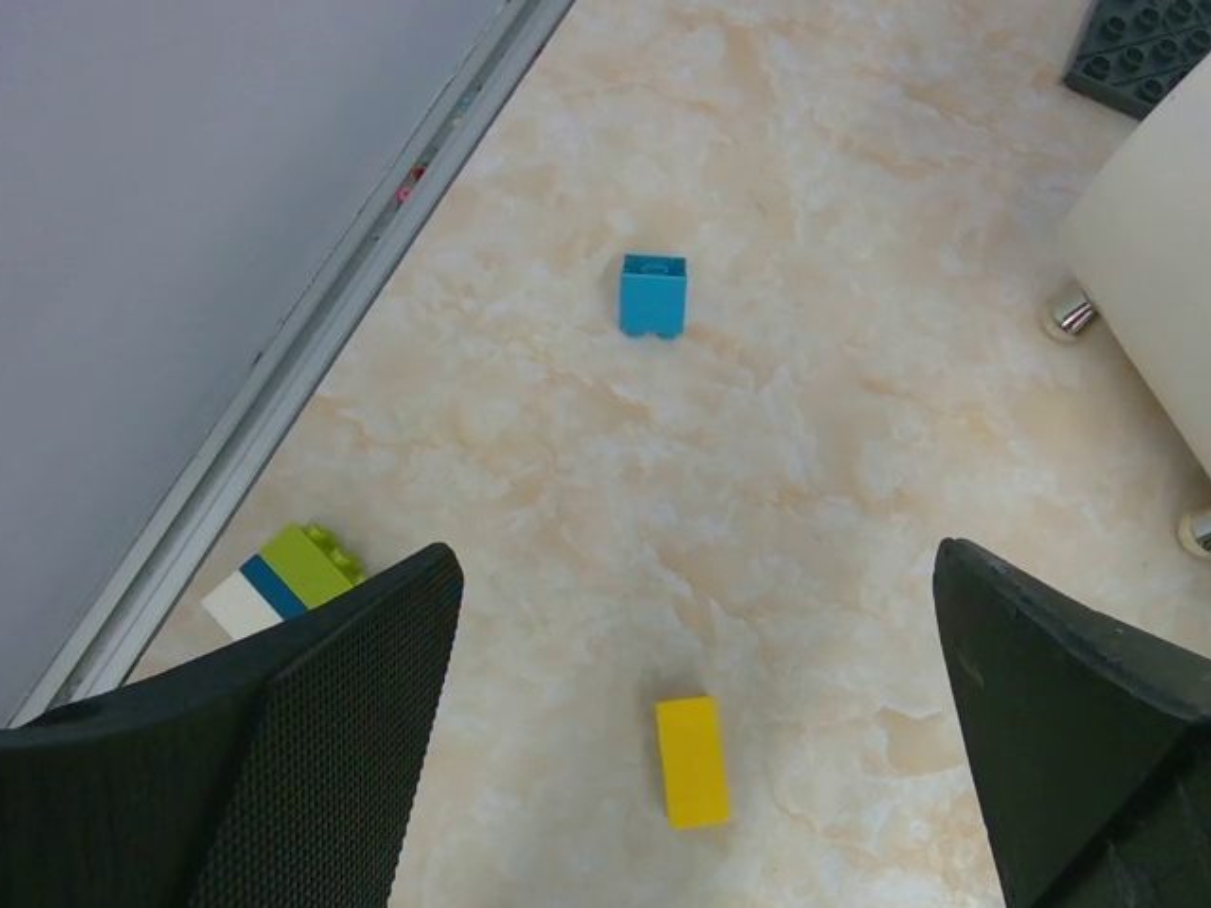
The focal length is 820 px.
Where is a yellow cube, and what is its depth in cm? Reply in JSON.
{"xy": [685, 717], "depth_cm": 34.0}
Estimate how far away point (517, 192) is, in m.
0.426
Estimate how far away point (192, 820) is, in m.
0.070
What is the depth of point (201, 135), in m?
0.337
